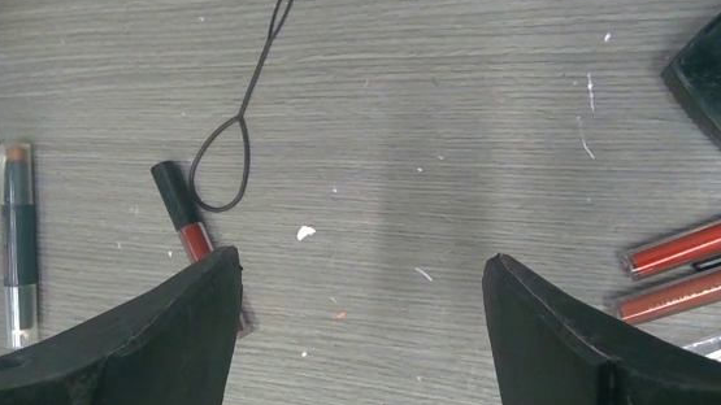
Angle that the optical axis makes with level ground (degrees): 73
